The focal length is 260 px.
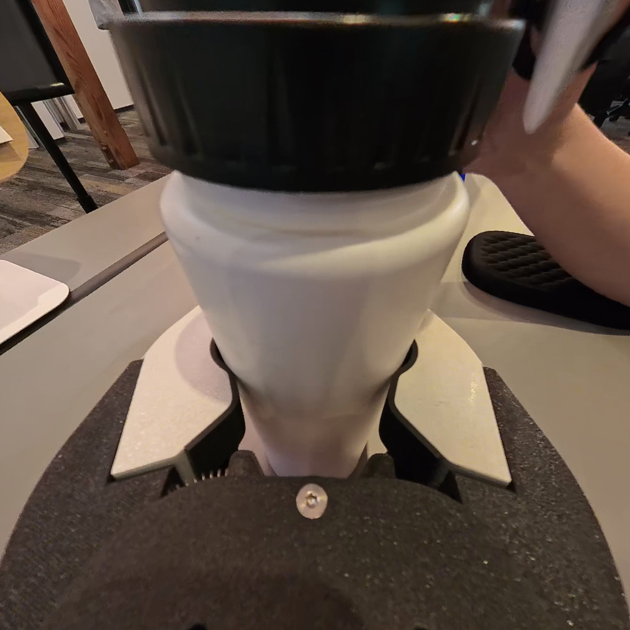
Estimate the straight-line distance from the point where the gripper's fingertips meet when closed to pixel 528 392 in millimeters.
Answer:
210

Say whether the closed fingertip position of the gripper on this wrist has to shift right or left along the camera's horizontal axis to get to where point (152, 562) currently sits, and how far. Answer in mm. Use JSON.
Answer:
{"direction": "left", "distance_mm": 25}

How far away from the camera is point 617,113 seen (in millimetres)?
3146

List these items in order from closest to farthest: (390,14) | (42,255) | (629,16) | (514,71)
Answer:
(390,14) → (629,16) → (514,71) → (42,255)

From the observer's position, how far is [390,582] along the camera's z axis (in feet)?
0.132

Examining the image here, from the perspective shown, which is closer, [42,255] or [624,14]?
[624,14]

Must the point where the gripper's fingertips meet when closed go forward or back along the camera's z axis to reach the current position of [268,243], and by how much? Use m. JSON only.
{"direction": "back", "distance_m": 0.098}

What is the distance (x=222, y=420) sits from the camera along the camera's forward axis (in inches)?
2.67

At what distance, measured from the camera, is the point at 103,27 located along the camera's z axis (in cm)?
206.8

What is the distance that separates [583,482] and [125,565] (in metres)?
0.263

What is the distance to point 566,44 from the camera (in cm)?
7.5

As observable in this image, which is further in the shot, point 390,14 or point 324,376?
point 324,376

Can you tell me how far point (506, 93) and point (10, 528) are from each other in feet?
1.327

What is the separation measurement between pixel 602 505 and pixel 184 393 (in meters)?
0.262

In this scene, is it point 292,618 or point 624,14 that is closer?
point 292,618

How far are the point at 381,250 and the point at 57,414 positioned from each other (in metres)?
0.286

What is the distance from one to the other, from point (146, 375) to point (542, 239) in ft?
0.957

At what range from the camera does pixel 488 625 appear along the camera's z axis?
0.037 metres

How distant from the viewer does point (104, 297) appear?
0.984ft

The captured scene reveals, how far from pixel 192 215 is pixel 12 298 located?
1.302ft

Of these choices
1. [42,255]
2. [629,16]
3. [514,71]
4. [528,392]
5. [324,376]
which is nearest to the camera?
[324,376]

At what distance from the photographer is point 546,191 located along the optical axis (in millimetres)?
190

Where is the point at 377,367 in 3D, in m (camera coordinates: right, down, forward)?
(0.018, 0.015, 0.075)

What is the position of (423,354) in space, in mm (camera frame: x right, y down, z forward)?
(37, 14, 91)

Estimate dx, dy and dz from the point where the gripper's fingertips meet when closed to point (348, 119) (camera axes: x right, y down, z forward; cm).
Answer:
(0.5, -1.8, -10.9)

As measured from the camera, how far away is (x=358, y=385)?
0.254 ft

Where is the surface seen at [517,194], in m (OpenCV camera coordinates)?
(0.154, -0.092, 0.200)
